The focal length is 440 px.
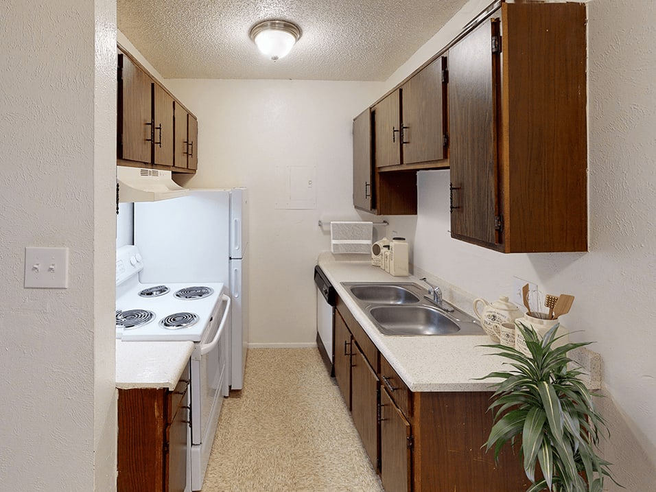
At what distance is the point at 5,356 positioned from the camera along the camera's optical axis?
50.6 inches

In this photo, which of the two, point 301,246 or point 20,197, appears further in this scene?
point 301,246

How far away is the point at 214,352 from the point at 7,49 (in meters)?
1.75

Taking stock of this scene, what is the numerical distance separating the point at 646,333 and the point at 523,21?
1050mm

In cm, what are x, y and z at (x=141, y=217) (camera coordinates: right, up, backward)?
(-132, 20, -311)

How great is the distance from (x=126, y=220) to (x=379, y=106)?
199 centimetres

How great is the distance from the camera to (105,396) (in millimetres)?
1386

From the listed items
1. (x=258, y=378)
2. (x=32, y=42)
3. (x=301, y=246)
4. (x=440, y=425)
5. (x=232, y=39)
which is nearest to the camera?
(x=32, y=42)

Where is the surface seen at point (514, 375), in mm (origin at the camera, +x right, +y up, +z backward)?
(512, -357, -1209)

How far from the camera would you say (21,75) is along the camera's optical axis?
127 cm

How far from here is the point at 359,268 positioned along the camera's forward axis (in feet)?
11.9

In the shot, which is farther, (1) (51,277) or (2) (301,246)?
(2) (301,246)

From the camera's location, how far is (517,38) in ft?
4.80

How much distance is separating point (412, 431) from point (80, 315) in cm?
115

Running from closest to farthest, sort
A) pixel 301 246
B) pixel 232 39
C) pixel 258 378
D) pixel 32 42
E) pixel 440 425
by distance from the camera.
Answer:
pixel 32 42 < pixel 440 425 < pixel 232 39 < pixel 258 378 < pixel 301 246

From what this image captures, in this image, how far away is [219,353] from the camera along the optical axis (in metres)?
2.75

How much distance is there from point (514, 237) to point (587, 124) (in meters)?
0.45

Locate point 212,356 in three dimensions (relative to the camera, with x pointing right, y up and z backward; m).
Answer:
(-0.64, -0.61, -2.44)

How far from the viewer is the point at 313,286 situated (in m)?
4.23

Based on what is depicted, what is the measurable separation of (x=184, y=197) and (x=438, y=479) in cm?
245

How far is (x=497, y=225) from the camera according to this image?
155 centimetres

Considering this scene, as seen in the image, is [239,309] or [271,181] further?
[271,181]

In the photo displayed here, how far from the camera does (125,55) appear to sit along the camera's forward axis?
196 cm
